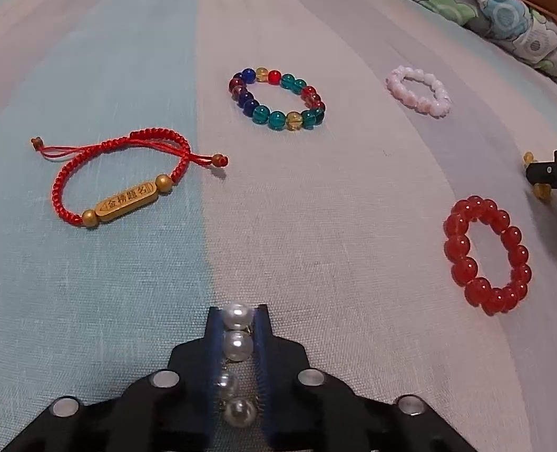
Give me the depth of the point at column 342, row 328.

5 inches

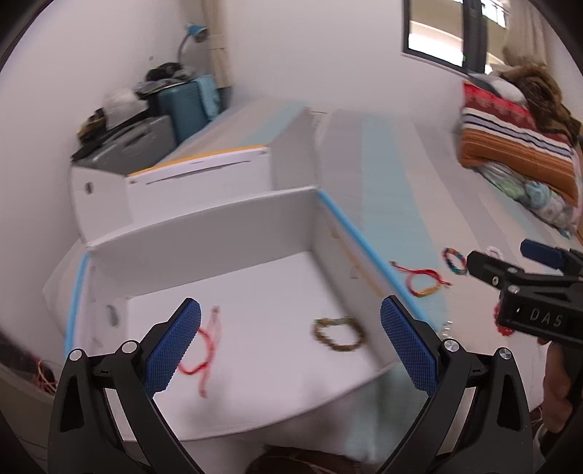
Give me the depth of the point at column 139, row 209.

16 inches

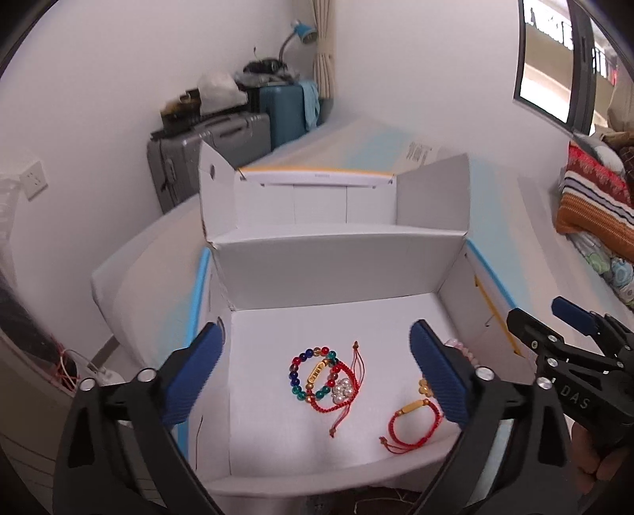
Give me the depth of the point at column 145, row 109.

23 inches

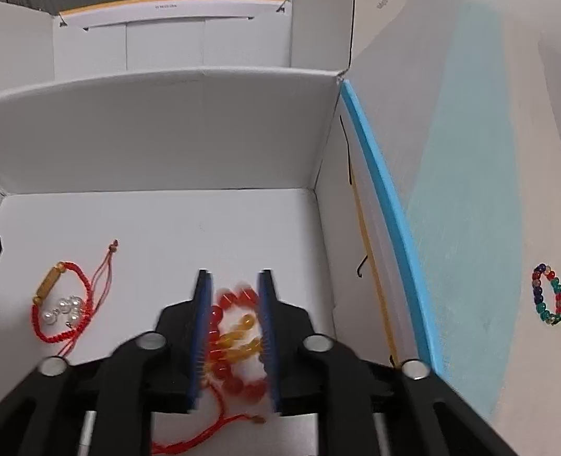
Give me the depth of the point at column 92, row 183.

10 inches

